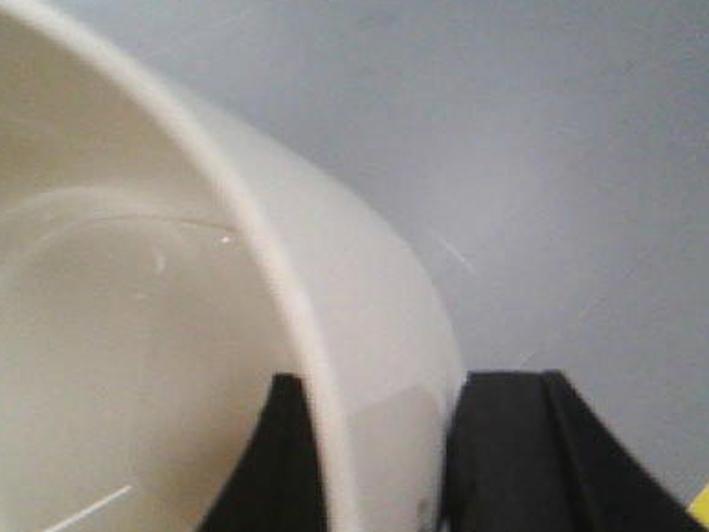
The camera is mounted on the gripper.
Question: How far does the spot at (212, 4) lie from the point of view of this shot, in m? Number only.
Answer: 1.83

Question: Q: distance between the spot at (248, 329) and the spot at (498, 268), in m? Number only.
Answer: 1.19

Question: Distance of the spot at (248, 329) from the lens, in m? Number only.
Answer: 0.17

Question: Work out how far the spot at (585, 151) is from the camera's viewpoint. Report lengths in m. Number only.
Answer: 1.49

